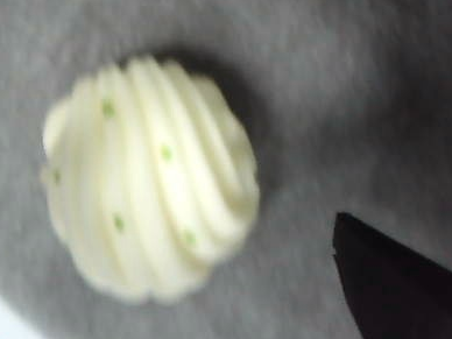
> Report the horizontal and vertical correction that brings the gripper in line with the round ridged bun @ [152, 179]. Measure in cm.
left 0.0 cm and up 1.4 cm
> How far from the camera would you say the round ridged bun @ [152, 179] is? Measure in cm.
11.8 cm
